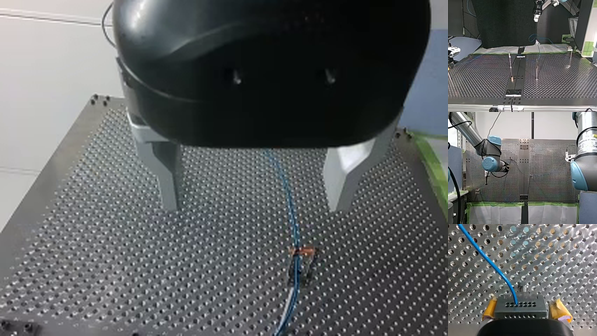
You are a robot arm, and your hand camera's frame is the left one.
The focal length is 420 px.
Point (403, 182) and point (62, 230) differ in depth, and the closer of them is point (62, 230).
Point (67, 193) lies at roughly 785 mm from the camera.
The distance between the camera and point (63, 91) comes out to 1640 mm.
Point (27, 306) appears at a camera distance of 587 mm.
The scene depth at point (423, 276) is 701 mm.
The camera is separated from point (97, 93) by 1636 mm.
